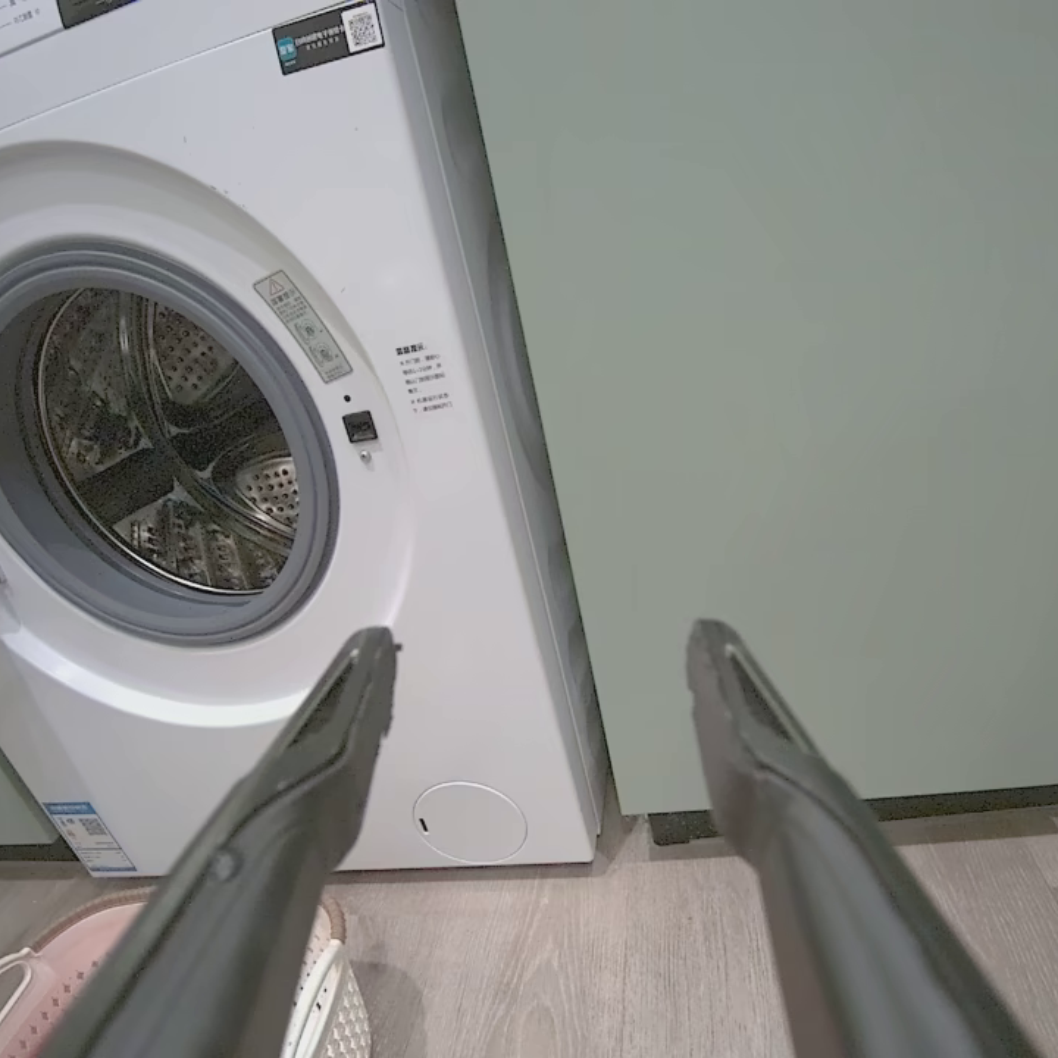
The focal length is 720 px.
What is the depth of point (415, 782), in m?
0.683
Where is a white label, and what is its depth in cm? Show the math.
Position in the image: (278, 288)
Endpoints: (267, 276), (341, 376)
Apparent size = √((341 - 267)² + (376 - 276)²) = 124 px
Actual size ≈ 8.5 cm
Depth = focal length × actual size / apparent size = 720 × 8.5 / 124 = 49.4 cm
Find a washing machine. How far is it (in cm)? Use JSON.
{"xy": [96, 225], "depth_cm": 49.9}
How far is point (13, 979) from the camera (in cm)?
55.9
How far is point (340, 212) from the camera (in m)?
0.461
